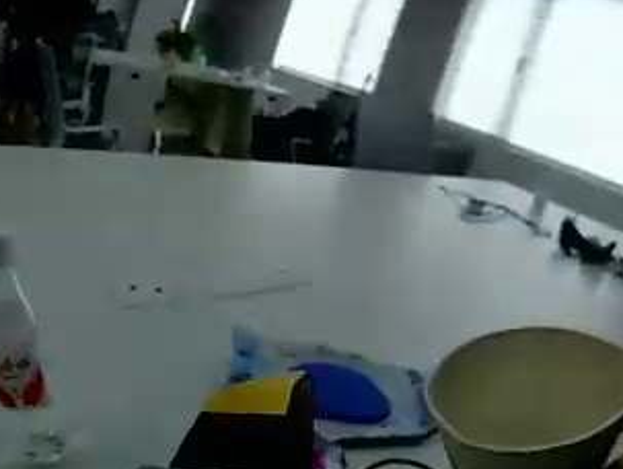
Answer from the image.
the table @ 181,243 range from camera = 65.5 cm
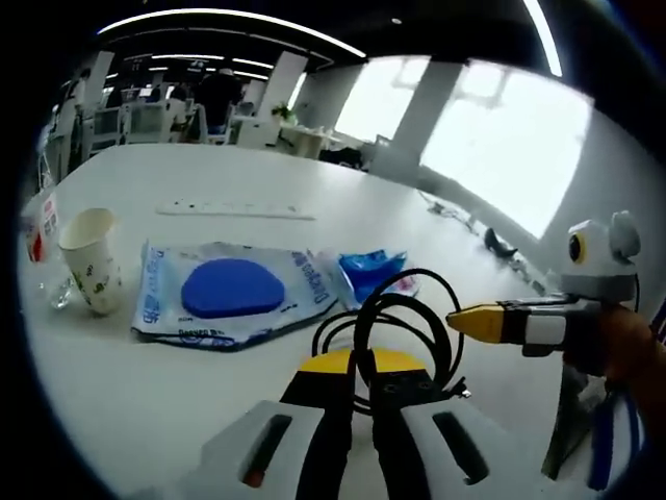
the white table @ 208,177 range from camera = 40.2 cm
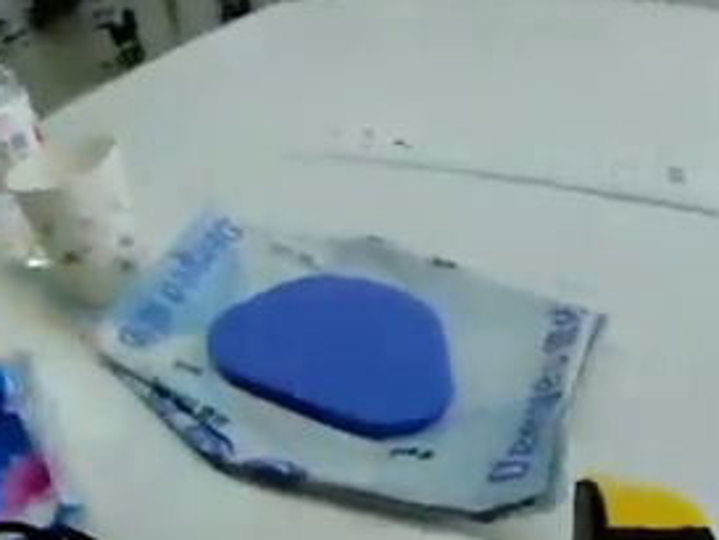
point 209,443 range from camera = 19.9 cm
